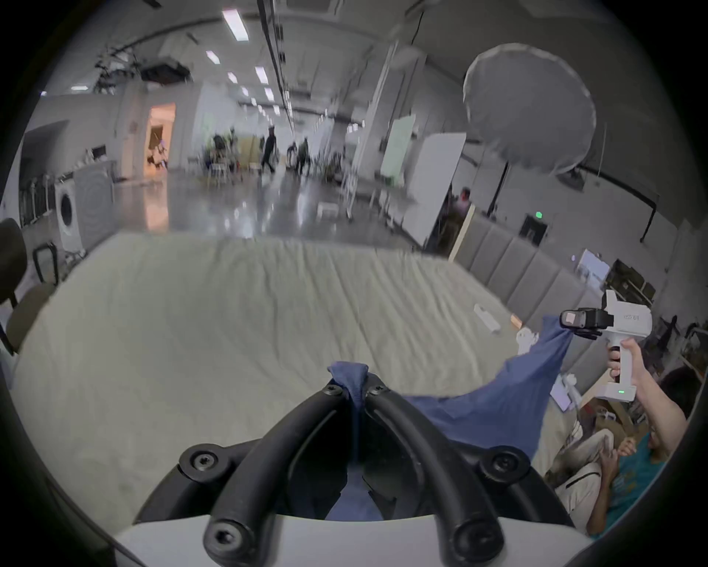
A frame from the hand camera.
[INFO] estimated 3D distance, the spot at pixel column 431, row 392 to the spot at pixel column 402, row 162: 397.8 centimetres
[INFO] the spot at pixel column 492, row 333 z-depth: 68.9 centimetres
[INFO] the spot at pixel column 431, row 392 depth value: 42.4 centimetres
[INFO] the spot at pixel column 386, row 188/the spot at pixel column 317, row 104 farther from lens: the spot at pixel column 317, row 104
